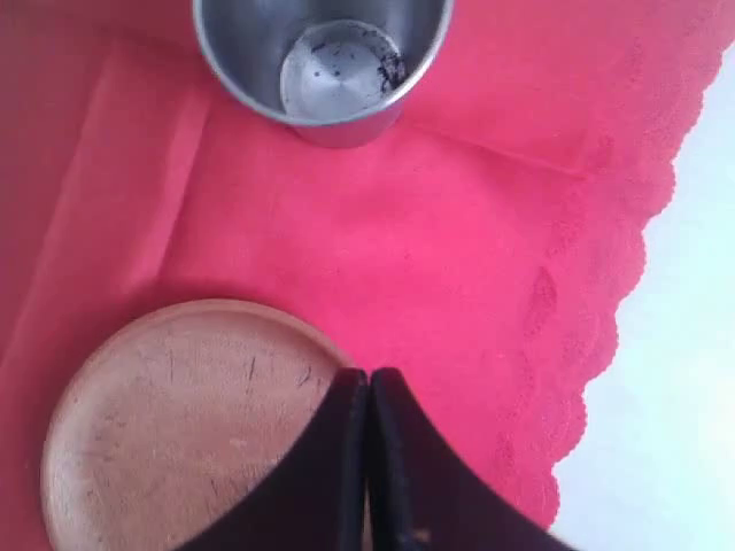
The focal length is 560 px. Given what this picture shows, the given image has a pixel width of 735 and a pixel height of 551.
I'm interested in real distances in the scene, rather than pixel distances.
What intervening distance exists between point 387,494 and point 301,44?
0.710ft

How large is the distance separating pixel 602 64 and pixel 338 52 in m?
0.112

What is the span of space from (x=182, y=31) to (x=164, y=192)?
71mm

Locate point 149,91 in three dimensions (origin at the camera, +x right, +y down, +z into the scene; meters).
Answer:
(-0.095, -0.071, 0.251)

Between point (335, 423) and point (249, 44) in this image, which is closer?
point (335, 423)

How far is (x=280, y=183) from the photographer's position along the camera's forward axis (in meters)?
0.248

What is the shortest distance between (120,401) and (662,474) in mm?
232

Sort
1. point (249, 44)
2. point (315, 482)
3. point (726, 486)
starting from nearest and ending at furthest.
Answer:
point (315, 482) < point (249, 44) < point (726, 486)

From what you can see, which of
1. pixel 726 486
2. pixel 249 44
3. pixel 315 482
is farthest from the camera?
pixel 726 486

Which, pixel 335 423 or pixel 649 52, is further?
pixel 649 52

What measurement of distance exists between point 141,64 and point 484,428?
218 mm

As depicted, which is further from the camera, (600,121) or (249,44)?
(600,121)

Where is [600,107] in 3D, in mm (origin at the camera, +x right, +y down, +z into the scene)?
(99, -61, 240)

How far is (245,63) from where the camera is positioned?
21.1 cm

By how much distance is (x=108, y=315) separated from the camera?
25.2 centimetres

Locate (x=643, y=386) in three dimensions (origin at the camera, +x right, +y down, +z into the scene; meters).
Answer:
(0.117, 0.056, 0.240)

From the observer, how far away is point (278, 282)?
0.248m

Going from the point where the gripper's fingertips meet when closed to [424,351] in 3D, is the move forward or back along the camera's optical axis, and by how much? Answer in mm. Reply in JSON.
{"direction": "forward", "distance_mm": 125}

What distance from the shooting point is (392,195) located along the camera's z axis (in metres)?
0.246

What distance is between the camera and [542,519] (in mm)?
243

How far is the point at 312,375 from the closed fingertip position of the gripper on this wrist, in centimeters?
12.5

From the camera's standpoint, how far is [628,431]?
0.241 metres

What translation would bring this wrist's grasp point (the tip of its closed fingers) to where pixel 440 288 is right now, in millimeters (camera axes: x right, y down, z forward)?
(33, -16, 124)

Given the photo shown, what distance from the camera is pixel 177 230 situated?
0.822ft

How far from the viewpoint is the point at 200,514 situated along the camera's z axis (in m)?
0.246

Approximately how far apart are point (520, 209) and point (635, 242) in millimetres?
49

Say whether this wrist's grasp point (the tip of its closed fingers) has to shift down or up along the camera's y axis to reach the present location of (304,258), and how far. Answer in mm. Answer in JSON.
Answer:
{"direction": "up", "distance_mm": 29}
